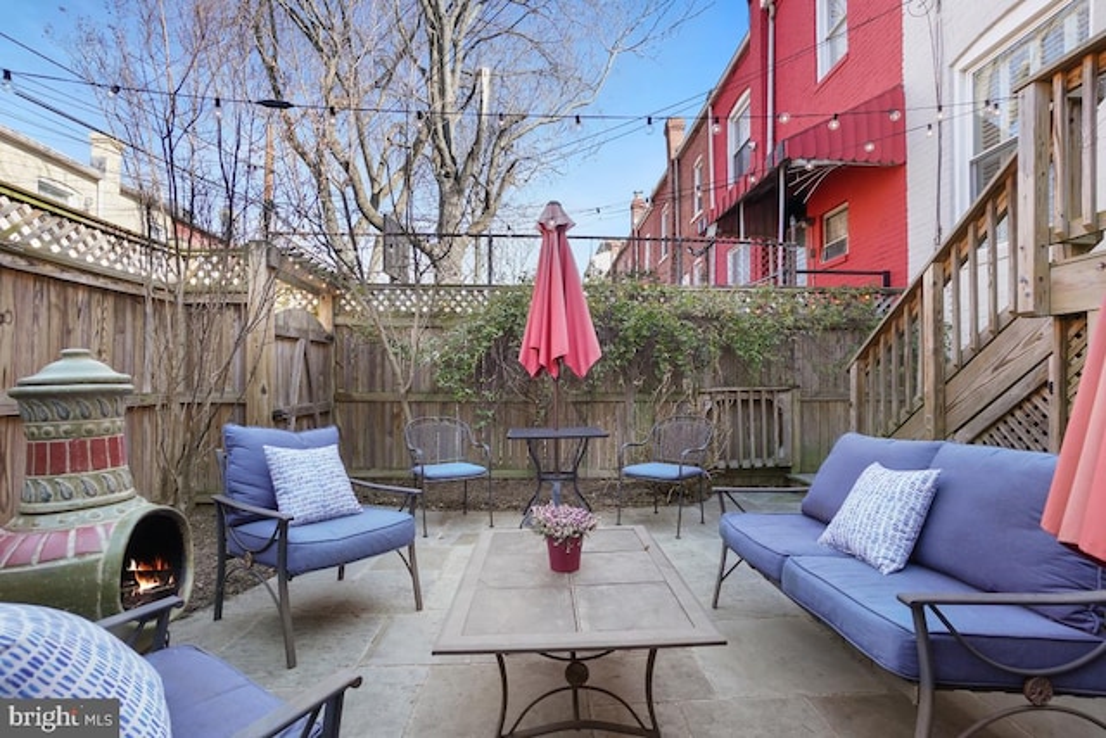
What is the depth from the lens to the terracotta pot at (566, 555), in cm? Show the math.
Opposite edges: (568, 537), (567, 573)
True span parallel to the image plane ≈ 14.8 cm
Apparent span = √((568 − 567)² + (573 − 537)²) = 36 px
Focal length ≈ 550 px
Distance = focal length × true span / apparent span = 550 × 14.8 / 36 = 226.1 cm
